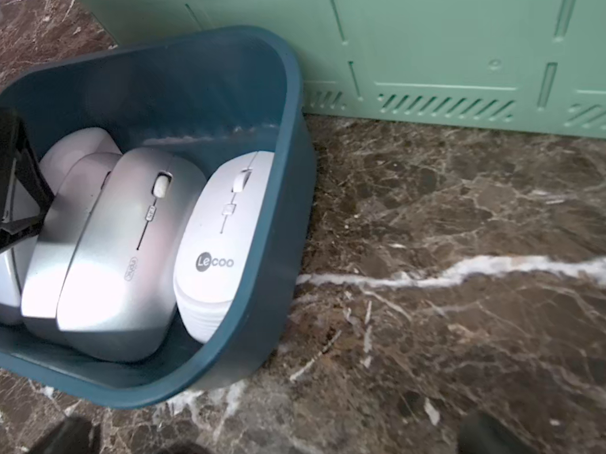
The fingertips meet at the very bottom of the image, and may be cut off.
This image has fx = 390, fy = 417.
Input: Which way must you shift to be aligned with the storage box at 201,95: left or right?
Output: Looks like left.
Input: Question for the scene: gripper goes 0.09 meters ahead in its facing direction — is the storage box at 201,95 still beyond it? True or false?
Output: True
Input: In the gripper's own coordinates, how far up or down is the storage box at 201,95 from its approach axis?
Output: You'd move 0.046 meters up.
